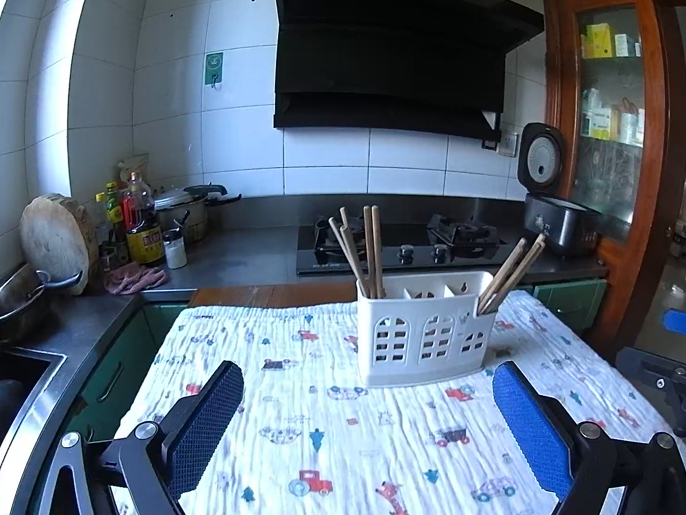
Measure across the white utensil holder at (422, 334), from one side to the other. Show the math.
True size ≈ 15.5 cm
Edge pixels: (423, 274), (428, 382)
Size in the image = √((428 - 423)² + (382 - 274)²) = 108 px
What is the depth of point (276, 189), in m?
1.135
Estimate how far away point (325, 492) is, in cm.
26.4
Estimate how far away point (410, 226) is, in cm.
122.6
